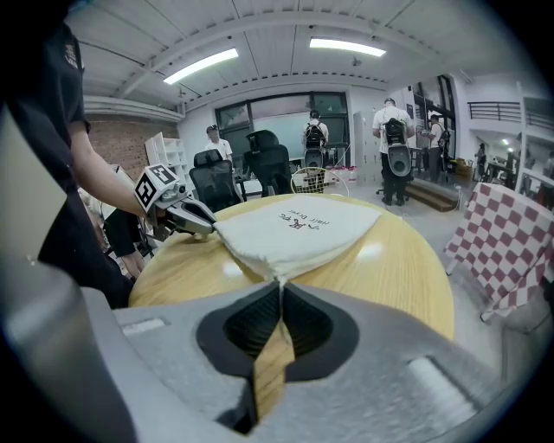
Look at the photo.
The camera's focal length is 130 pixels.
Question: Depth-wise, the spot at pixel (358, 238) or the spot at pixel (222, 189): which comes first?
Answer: the spot at pixel (358, 238)

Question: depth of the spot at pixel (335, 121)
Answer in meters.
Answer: about 3.097 m

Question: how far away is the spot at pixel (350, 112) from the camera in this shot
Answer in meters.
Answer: about 2.791 m

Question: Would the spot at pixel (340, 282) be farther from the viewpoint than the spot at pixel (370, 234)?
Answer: no

